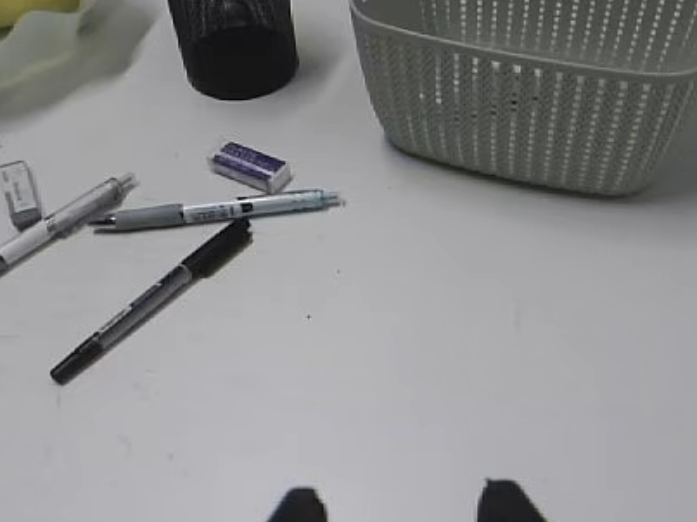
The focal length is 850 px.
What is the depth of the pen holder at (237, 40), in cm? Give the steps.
Actual size: about 7.3 cm
Edges: (180, 46), (294, 46)
Size in the image = 294 - 180 = 114 px
Distance = focal length * actual size / size in the image = 850 * 7.3 / 114 = 54.4 cm
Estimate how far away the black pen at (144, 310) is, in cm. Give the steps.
Actual size: about 13.4 cm
Edges: (56, 381), (249, 226)
Size in the image = sqrt((249 - 56)^2 + (381 - 226)^2) = 248 px
Distance = focal length * actual size / size in the image = 850 * 13.4 / 248 = 45.9 cm
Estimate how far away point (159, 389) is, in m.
0.421
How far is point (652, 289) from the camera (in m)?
0.451
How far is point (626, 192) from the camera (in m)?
0.495
